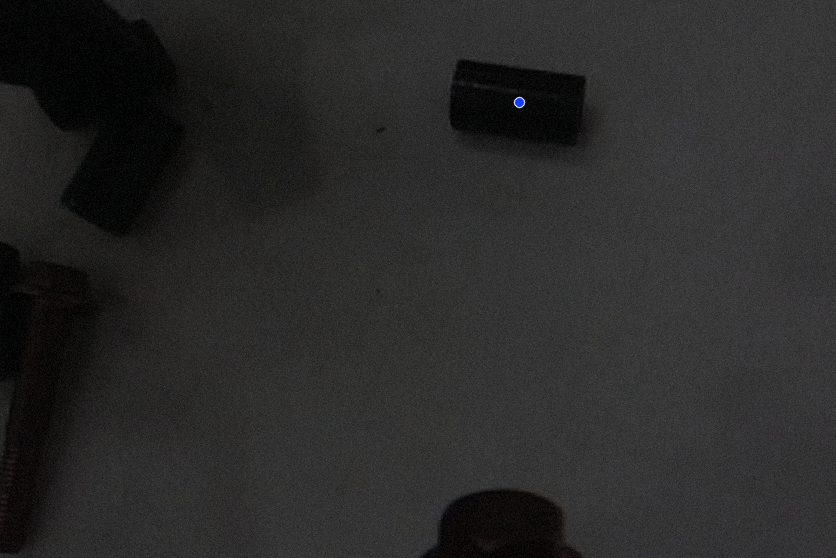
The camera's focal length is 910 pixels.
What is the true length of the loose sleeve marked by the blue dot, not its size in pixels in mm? 33 millimeters.
